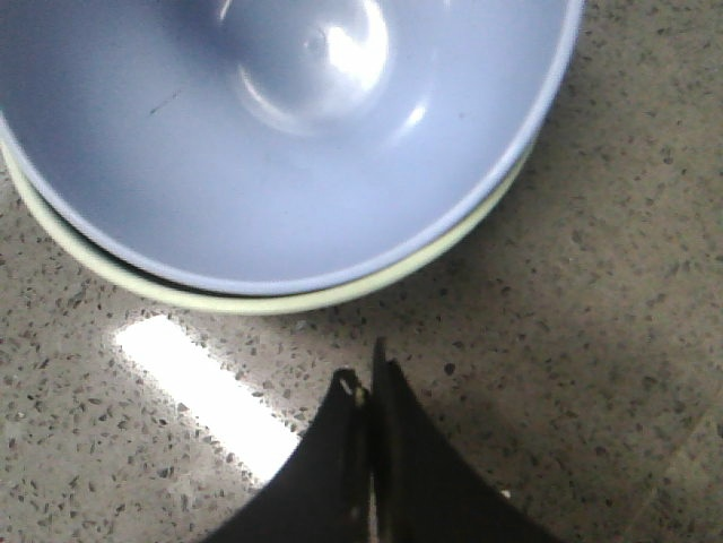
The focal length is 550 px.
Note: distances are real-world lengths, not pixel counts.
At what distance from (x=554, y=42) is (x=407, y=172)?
0.047 meters

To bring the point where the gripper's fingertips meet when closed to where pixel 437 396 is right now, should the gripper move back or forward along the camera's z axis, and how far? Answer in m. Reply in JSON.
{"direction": "forward", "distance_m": 0.045}

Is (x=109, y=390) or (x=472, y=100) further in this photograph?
(x=109, y=390)

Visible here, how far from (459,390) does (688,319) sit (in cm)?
7.0

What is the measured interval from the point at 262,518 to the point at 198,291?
6.5 centimetres

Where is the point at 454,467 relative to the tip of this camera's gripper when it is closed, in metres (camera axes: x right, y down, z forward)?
(0.010, -0.003, -0.040)

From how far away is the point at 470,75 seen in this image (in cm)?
14.0

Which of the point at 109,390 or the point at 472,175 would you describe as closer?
the point at 472,175

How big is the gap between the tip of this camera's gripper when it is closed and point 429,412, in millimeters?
49

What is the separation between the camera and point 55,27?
13.9 cm

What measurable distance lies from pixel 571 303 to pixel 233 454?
0.108 metres

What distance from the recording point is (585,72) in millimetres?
188

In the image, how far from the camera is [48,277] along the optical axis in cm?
17.9

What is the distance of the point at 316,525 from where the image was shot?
6.4 centimetres

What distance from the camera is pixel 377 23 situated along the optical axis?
17.0 centimetres

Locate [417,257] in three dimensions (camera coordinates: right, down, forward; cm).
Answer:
(1.2, 0.0, 11.6)

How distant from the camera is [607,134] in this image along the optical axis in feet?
0.596

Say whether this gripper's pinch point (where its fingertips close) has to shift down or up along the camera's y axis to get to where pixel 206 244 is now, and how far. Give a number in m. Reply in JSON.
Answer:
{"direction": "up", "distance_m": 0.035}

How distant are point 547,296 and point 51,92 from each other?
0.477 feet

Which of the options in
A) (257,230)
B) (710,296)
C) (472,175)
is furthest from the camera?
(710,296)

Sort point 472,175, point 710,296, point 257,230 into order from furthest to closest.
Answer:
point 710,296 → point 257,230 → point 472,175

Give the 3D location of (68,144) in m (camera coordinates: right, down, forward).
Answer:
(-0.071, -0.028, 0.138)

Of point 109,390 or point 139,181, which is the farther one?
point 109,390

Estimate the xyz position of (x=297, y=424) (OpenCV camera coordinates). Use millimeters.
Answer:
(-17, 48, 161)

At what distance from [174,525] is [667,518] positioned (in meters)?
0.134

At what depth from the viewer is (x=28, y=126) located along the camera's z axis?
0.131 meters

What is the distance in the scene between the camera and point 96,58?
0.147 metres
